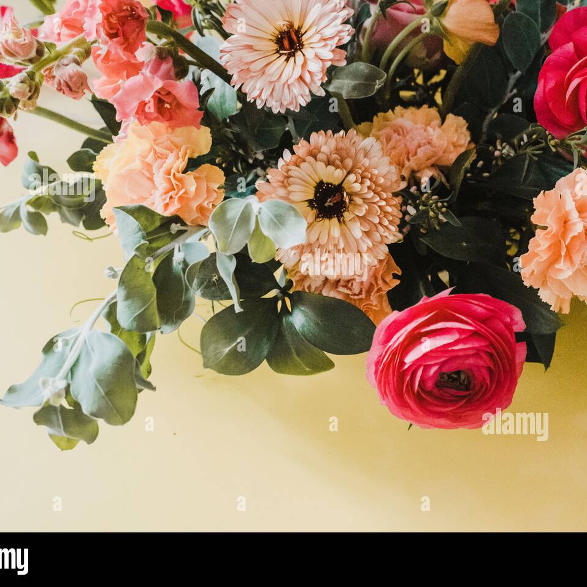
Along the camera's viewing axis, the pink ranunculus flower near (448, 360) is 36.0 cm out.
Comparing the spot at (583, 467) and the cream calendula flower near (338, 195), the more distant object is the spot at (583, 467).
The camera depth at the ruffled peach carnation near (582, 238) is 34.3 cm.
The depth of the spot at (565, 392) is 47.7 cm.
Seen from the camera, the spot at (37, 498) lies at a depth of 49.7 cm.
The picture puts the spot at (449, 502) at a depth of 47.0 cm.
